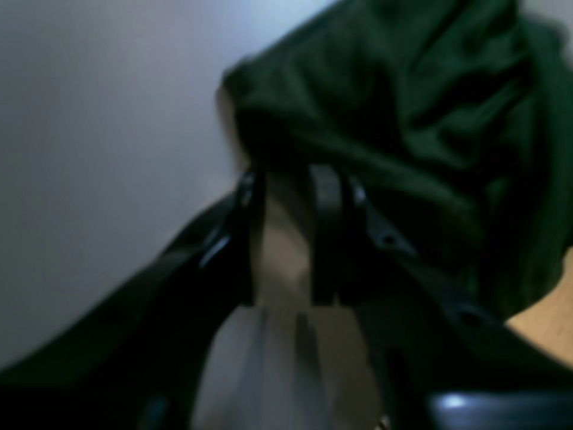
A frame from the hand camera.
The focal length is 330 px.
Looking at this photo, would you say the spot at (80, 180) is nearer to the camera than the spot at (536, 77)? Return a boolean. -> true
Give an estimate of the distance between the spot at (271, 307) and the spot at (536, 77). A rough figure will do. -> They're about 0.22 m apart.
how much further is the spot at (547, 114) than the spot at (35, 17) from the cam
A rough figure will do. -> It's 0.04 m deeper.
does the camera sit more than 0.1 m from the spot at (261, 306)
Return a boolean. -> true
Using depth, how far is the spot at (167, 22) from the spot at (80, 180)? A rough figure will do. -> About 0.09 m apart.
